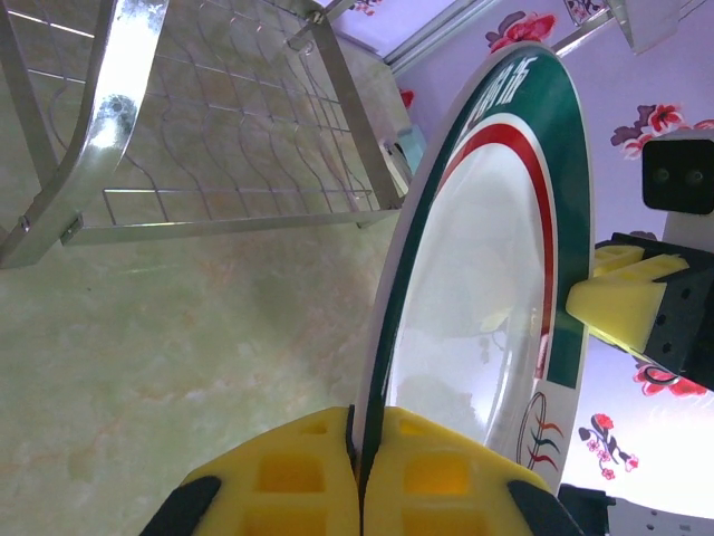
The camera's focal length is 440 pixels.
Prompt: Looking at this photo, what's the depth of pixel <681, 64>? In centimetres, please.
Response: 63.9 centimetres

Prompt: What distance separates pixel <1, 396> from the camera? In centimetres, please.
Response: 24.2 centimetres

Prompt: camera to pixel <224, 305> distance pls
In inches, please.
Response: 14.7 inches

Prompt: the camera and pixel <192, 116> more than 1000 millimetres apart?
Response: No

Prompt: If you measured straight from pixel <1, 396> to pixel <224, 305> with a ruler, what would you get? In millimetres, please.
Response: 162 millimetres

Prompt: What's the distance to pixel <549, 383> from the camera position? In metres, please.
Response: 0.218 metres

